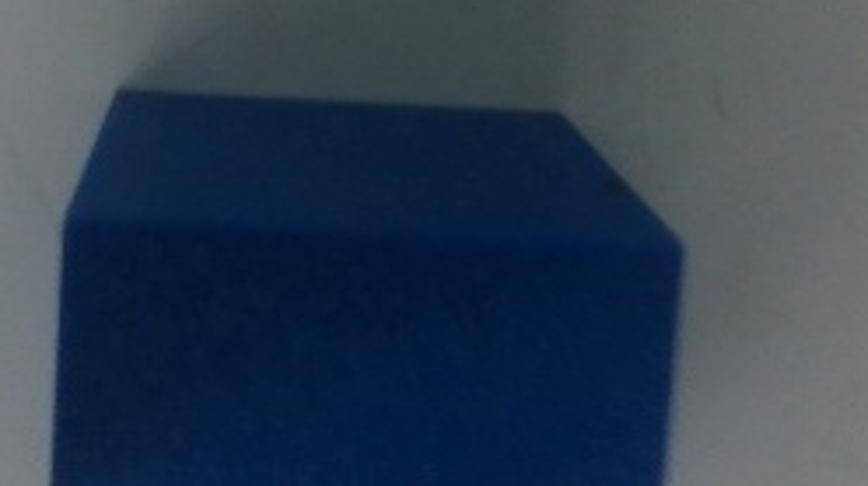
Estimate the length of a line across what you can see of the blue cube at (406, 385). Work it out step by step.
Physical size ≈ 4.7 cm
Edge pixels: (60, 370), (665, 397)
Apparent size = √((665 − 60)² + (397 − 370)²) = 606 px
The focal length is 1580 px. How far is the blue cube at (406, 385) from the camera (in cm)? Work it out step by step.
Distance = focal length × physical size ÷ apparent size = 1580 × 4.7 ÷ 606 = 12.3 cm
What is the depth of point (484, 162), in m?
0.147
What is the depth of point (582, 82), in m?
0.171
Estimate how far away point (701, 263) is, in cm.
17.6
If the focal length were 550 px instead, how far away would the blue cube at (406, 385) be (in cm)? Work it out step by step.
Distance = focal length × physical size ÷ apparent size = 550 × 4.7 ÷ 606 = 4.3 cm
